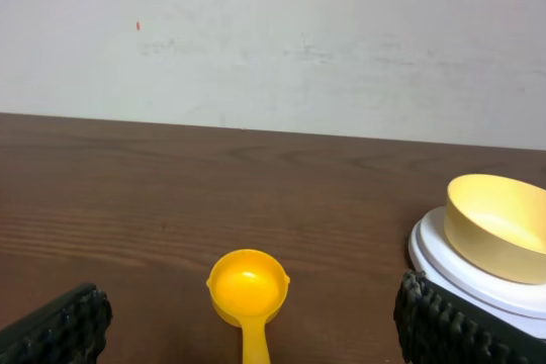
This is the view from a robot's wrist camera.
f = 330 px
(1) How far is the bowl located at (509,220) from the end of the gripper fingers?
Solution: around 0.35 metres
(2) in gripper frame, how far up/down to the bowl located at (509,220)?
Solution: 0.11 metres down
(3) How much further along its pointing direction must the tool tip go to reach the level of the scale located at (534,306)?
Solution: around 0.12 metres
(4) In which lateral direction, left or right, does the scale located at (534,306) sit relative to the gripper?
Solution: right
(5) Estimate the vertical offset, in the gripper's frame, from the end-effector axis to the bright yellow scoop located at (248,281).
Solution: 0.13 metres down
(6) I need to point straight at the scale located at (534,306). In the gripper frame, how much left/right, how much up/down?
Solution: 0.22 metres right, then 0.13 metres down
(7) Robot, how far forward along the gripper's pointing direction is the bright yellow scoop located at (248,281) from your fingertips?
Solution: around 0.15 metres
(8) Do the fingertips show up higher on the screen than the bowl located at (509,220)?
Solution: no
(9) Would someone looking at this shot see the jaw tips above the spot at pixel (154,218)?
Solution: no
